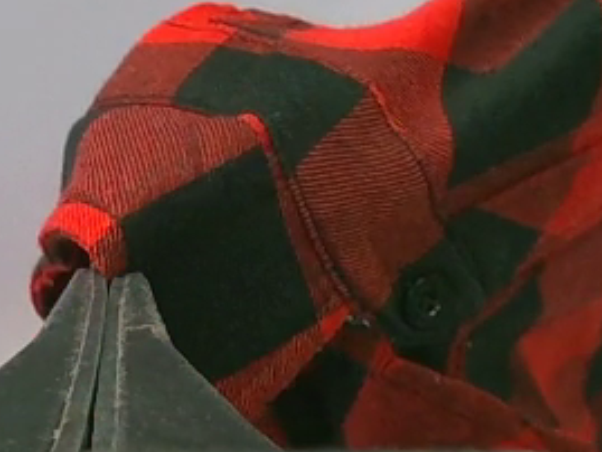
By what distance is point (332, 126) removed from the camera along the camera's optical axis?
167 mm

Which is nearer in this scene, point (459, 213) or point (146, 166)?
point (146, 166)

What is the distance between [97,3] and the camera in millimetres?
581

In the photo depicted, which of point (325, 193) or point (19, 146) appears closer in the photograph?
point (325, 193)

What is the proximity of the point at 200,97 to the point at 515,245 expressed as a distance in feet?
0.28

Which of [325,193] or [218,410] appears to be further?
[325,193]

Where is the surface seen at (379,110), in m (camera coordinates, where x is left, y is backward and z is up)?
(-0.015, -0.174, 0.022)

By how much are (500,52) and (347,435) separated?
0.292 ft

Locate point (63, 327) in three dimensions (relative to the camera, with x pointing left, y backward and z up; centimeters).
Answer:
(3.1, -11.2, -1.3)

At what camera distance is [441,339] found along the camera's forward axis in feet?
0.64

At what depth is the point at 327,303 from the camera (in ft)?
0.56

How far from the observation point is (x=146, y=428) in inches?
3.22

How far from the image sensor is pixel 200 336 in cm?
15.4

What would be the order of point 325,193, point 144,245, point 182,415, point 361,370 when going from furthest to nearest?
point 361,370 > point 325,193 > point 144,245 > point 182,415

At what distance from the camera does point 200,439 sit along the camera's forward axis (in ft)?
0.26

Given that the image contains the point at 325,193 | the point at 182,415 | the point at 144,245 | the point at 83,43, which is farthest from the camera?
the point at 83,43

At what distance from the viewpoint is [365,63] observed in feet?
0.59

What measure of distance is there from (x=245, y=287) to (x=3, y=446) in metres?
0.09

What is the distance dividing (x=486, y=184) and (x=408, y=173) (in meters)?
0.03

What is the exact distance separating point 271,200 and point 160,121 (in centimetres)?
2.5

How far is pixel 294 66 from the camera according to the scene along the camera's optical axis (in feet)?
0.57

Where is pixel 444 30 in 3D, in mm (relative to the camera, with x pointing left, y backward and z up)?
(-30, -193, 42)

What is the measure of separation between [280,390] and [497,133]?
7.0cm
